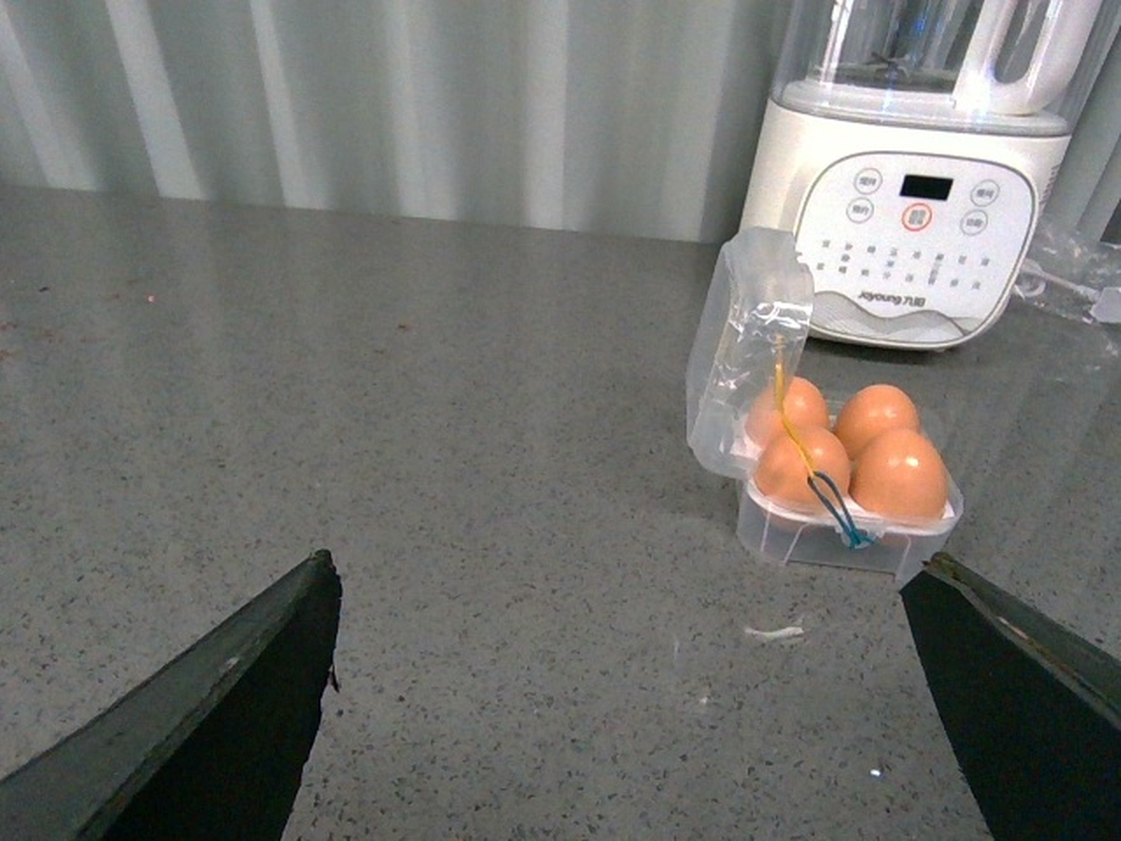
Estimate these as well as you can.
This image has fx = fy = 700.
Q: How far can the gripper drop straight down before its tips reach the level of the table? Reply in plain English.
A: The tips are 15.7 centimeters up.
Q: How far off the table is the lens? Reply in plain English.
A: The camera is at 22.8 centimeters.
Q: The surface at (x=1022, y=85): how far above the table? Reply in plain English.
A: Its height is 19.2 centimeters.
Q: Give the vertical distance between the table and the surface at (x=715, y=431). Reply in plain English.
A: It's 5.8 centimeters up.
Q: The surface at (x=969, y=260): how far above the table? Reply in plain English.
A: It's 8.6 centimeters up.
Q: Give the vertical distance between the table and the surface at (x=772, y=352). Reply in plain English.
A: It's 10.4 centimeters up.
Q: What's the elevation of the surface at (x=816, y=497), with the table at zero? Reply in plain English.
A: It's 4.3 centimeters up.
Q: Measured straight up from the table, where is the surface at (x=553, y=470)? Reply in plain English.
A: Its height is 0.0 centimeters.
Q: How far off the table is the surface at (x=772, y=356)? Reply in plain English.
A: It's 10.2 centimeters up.
